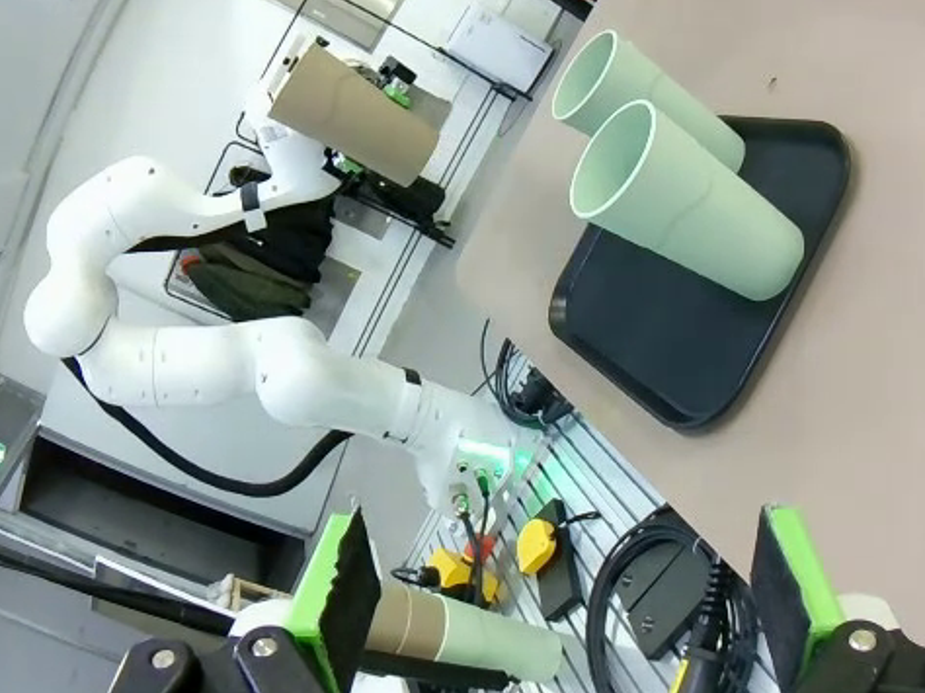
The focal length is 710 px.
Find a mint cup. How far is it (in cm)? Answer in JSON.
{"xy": [644, 184], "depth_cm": 41.7}
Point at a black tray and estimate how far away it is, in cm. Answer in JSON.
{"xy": [670, 336], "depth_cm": 59.4}
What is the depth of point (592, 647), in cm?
71.5
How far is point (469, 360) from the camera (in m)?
3.29
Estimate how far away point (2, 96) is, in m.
2.47
